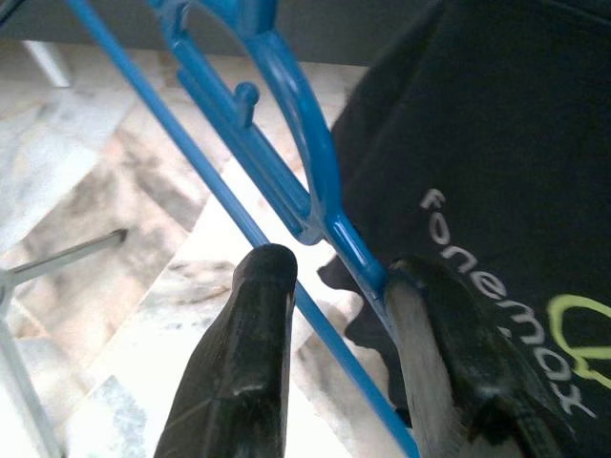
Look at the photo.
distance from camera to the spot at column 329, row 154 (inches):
3
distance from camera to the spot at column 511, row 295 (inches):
11
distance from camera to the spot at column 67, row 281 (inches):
33
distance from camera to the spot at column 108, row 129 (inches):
39
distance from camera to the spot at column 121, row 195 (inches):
36
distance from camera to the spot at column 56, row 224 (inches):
35
